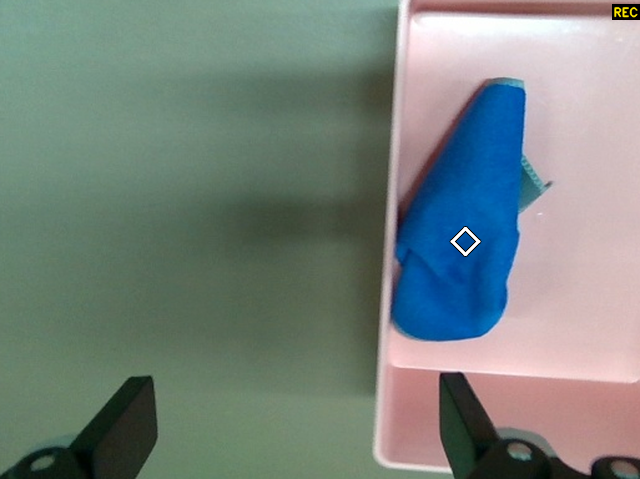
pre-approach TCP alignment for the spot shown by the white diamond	11.0cm to the right and 1.2cm up
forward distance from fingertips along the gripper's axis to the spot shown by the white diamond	18.6cm
